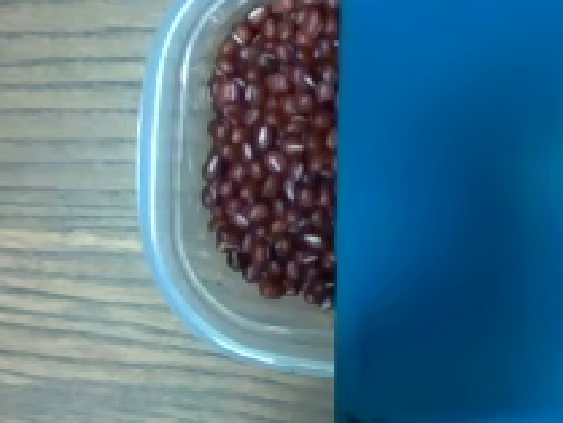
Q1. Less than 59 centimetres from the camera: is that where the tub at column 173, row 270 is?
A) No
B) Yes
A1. B) Yes

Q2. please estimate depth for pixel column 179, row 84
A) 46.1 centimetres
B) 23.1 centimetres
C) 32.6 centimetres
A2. B) 23.1 centimetres

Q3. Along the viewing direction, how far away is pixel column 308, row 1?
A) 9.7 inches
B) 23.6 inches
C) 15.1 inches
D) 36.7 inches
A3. A) 9.7 inches

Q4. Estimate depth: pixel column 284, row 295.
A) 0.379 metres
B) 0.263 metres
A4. B) 0.263 metres

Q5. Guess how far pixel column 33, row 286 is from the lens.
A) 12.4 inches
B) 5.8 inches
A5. A) 12.4 inches

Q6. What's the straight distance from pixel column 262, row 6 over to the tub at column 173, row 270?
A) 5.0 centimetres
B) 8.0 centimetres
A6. B) 8.0 centimetres

